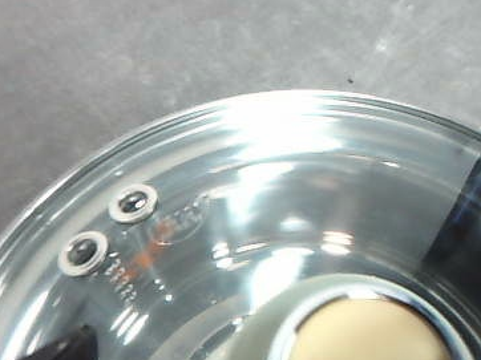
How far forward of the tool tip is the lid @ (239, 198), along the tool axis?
Looks like 0.11 meters.
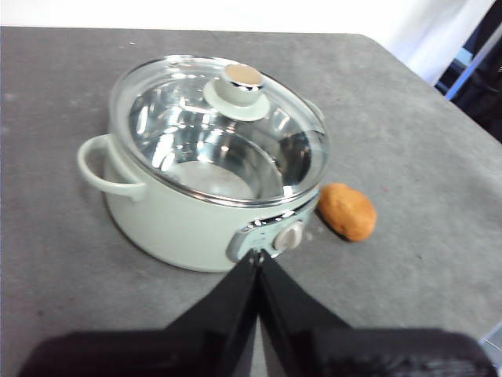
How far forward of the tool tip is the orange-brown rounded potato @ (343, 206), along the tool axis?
Looks like 0.34 meters.
